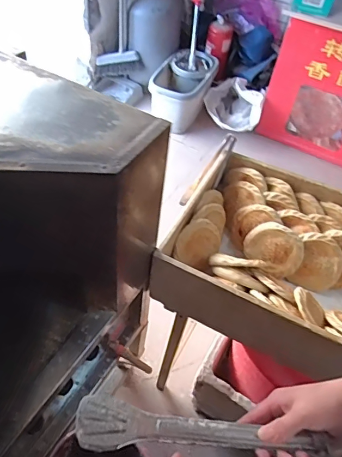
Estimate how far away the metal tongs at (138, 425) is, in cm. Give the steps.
Endpoints: (74, 431), (324, 435)
Real size ≈ 26.5 cm
Size in pixels = sqrt((324 - 74)^2 + (435 - 431)^2) = 250 px
Focal length ≈ 410 px
Distance = focal length * real size / size in pixels = 410 * 26.5 / 250 = 43.5 cm
